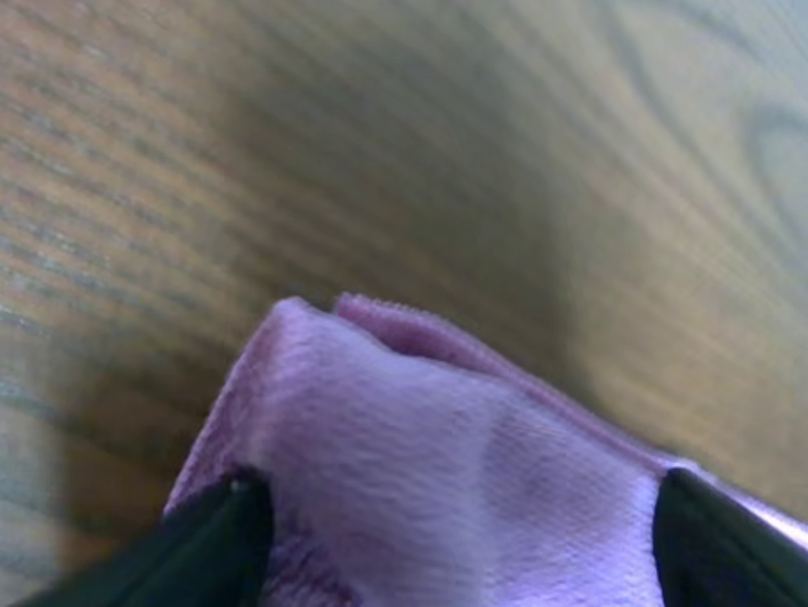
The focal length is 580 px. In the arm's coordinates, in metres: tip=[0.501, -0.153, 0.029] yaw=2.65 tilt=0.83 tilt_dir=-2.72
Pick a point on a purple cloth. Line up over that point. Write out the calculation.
Purple cloth: at (465, 495)
Spot straight below the gripper: (402, 481)
Offset right in the image ≈ 0.016 m
Offset up in the image ≈ -0.004 m
Image right, in the arm's axes = (cos(yaw), sin(yaw)) = (cos(2.65), sin(2.65)) = (-0.882, 0.472)
Image up, in the arm's axes = (-sin(yaw), cos(yaw)) = (-0.472, -0.882)
Move = offset right * image right + offset up * image up = 0.016 * (-0.882, 0.472) + (-0.004) * (-0.472, -0.882) = (-0.012, 0.011) m
Goal = tip + move = (0.501, -0.153) + (-0.012, 0.011) = (0.489, -0.142) m
Length of the move = sqrt((-0.012)^2 + 0.011^2) = 0.016 m
Lined up to begin with (within 0.02 m)? 0.016 < 0.02, so yes
